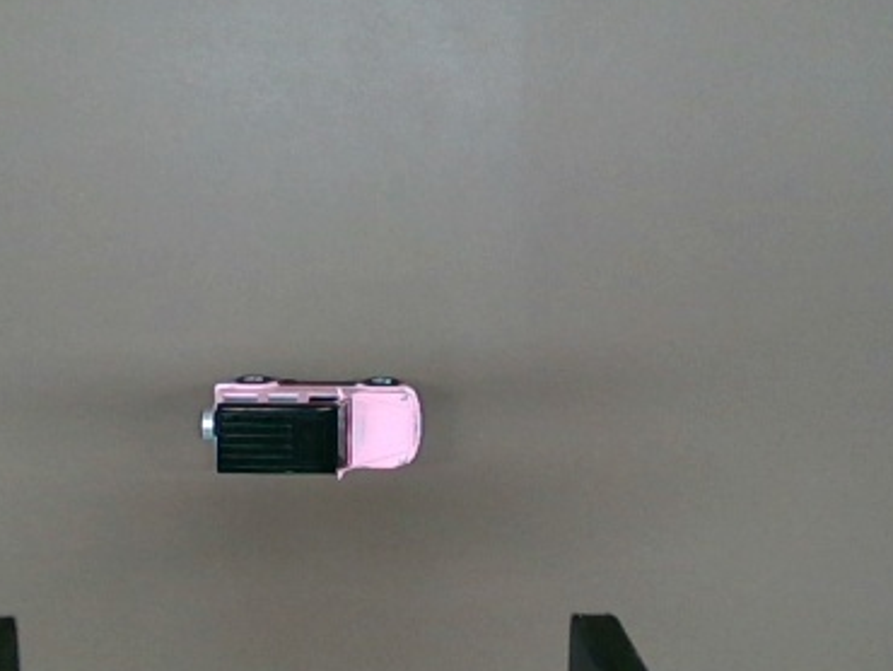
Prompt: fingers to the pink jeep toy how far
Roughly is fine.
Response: roughly 38 cm

